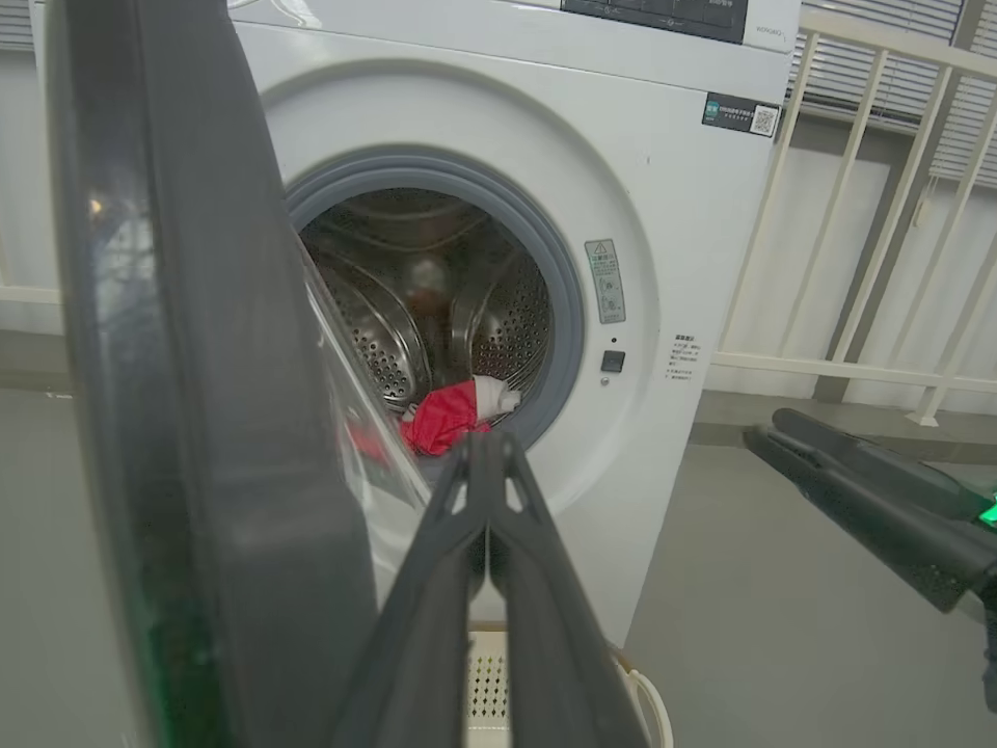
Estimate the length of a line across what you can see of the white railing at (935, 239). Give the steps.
Actual size ~ 91.5 cm
Endpoints: (897, 384), (983, 57)
Size in the image = sqrt((983 - 897)**2 + (384 - 57)**2) = 338 px
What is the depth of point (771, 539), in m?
1.08
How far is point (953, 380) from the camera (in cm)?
157.9
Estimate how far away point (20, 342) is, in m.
1.32
